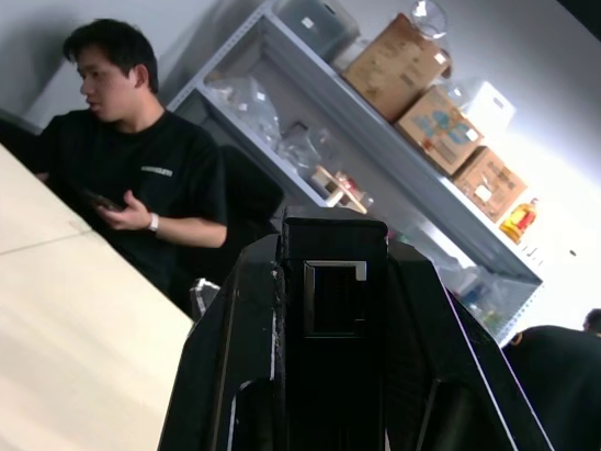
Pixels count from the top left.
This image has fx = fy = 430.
**Question:** Tell me how far into the scene pixel x=420, y=293 sits, measured from the camera. A rough figure will do.
**Answer:** about 7 cm

**Question:** Quick one: depth of pixel x=428, y=109? A rough figure will do.
**Answer:** about 166 cm

**Question:** What's the camera's distance to pixel x=235, y=315? A rough figure will do.
**Answer:** about 7 cm

**Question:** Between pixel x=67, y=338 and pixel x=123, y=56, what's closest to the camera?
**Answer:** pixel x=67, y=338

**Question:** I want to know how far pixel x=37, y=306 is from the camera. A rough figure will do.
**Answer:** about 39 cm

